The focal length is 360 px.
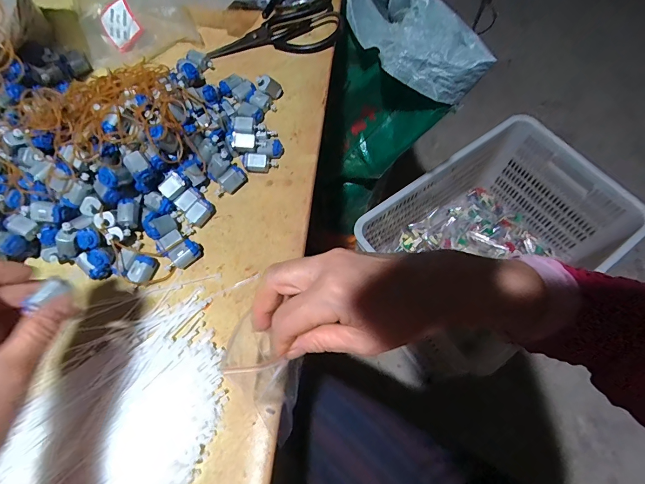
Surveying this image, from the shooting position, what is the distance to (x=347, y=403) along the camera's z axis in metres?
0.495

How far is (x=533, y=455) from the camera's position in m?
0.820

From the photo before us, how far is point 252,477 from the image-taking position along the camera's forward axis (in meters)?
0.280

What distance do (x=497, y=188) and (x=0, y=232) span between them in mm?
1221

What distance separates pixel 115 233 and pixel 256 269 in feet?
0.454

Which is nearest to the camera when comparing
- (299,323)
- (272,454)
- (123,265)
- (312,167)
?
(299,323)

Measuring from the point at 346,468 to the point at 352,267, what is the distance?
13.59 inches

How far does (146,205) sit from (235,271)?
117 mm

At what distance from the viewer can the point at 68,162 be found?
337mm

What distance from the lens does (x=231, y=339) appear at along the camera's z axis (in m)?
0.323

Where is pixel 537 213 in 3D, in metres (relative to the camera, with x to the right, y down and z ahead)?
(0.657, -0.088, 1.098)

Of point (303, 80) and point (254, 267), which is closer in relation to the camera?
point (254, 267)

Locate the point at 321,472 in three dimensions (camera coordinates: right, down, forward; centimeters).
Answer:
(-0.1, 29.4, 45.9)

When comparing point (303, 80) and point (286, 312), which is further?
point (303, 80)

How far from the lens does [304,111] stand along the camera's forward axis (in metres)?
0.425

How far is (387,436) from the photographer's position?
0.460 metres

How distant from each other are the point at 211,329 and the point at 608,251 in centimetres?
102.6

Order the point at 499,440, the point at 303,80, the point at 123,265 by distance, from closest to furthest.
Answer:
the point at 123,265
the point at 303,80
the point at 499,440

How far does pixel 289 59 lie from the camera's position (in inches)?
18.18

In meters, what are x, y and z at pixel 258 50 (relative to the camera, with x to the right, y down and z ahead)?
(-0.082, -0.247, 0.463)

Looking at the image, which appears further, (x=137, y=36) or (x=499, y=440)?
(x=499, y=440)

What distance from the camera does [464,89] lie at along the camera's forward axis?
51.7 centimetres

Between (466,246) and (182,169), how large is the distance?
2.695 ft
